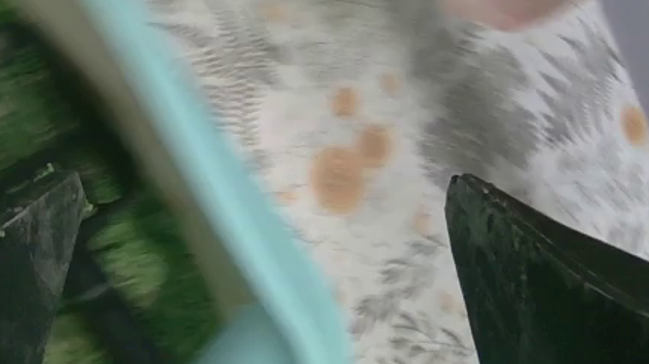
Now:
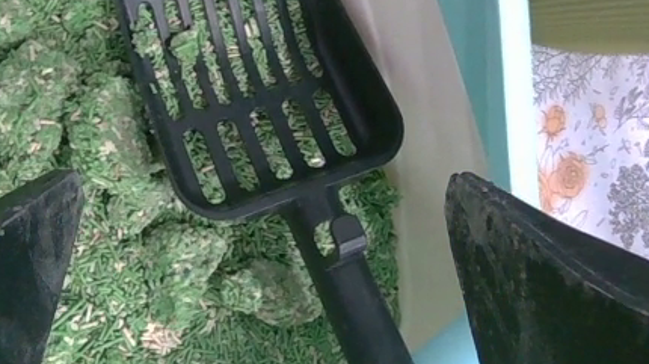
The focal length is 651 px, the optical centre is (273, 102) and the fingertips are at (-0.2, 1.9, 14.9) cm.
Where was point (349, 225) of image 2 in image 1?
[92, 273]
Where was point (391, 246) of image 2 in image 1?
[192, 265]
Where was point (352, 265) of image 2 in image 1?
[111, 305]
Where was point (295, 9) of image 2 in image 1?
[39, 80]
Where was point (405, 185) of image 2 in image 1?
[175, 210]
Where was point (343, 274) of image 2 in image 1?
[108, 314]
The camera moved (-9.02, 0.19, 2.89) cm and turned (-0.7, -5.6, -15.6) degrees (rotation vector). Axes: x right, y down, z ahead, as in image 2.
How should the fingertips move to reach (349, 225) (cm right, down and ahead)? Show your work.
Same point in image 1: (92, 273)
Lens distortion: small
Corrected for the turn = (92, 273) rotated by (0.7, 5.6, 15.6) degrees = (122, 216)
Disparity in x = 122 − 349 = -227 px
Pixels from centre = 122 − 273 = -151 px
Depth = (focal length × move right − pixels from centre × move ahead) / disparity = (651 × (-9.02) − (-151) × 2.89) / (-227) = (-5872.02 − (-436.39)) / (-227) = -5435.63 / (-227) = 23.9 cm
Right of the camera = (x − centre x) × depth / focal length = (349 − 273) × 23.9 / 651 = 2.8 cm
Down from the camera = (y − centre y) × depth / focal length = (225 − 102) × 23.9 / 651 = 4.5 cm
Offset = (right, down, depth) − fingertips = (2.8, 4.5, 23.9) − (-0.2, 1.9, 14.9) = (3.0, 2.6, 9.0) cm
Would the fingertips close on that exact spot? no
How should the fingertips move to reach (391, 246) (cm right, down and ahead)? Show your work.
Same point in image 1: (192, 265)
Lens distortion: small
Corrected for the turn = (192, 265) rotated by (0.7, 5.6, 15.6) degrees = (216, 236)
Disparity in x = 216 − 391 = -175 px
Pixels from centre = 216 − 273 = -57 px
Depth = (focal length × move right − pixels from centre × move ahead) / disparity = (651 × (-9.02) − (-57) × 2.89) / (-175) = (-5872.02 − (-164.73)) / (-175) = -5707.29 / (-175) = 32.6 cm
Right of the camera = (x − centre x) × depth / focal length = (391 − 273) × 32.6 / 651 = 5.9 cm
Down from the camera = (y − centre y) × depth / focal length = (246 − 102) × 32.6 / 651 = 7.2 cm
Offset = (right, down, depth) − fingertips = (5.9, 7.2, 32.6) − (-0.2, 1.9, 14.9) = (6.1, 5.3, 17.7) cm
Would the fingertips close on that exact spot? no
